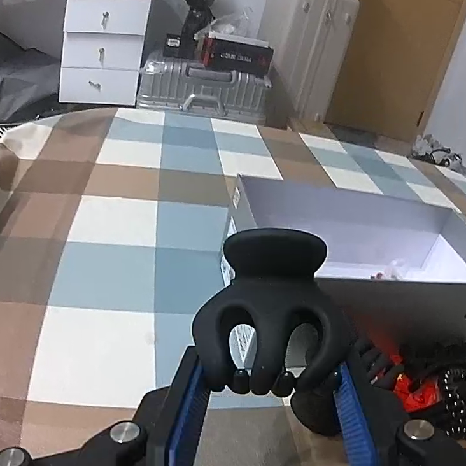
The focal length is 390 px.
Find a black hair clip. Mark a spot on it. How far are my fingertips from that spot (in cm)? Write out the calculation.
Where the fingertips would meet: at (270, 363), depth ≈ 13.1 cm
Black hair clip: at (271, 317), depth ≈ 11.4 cm
Ahead = object depth − fingertip depth = 11.4 − 13.1 = -1.7 cm
Right of the fingertips ≈ 0.0 cm
Down from the fingertips ≈ -1.8 cm
Straight-line distance = √(ahead² + right² + down²) = √((-1.7)² + 0.0² + (-1.8)²) = 2.5 cm
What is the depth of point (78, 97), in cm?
137.9
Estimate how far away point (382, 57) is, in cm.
198.3
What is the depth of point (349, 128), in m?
2.238
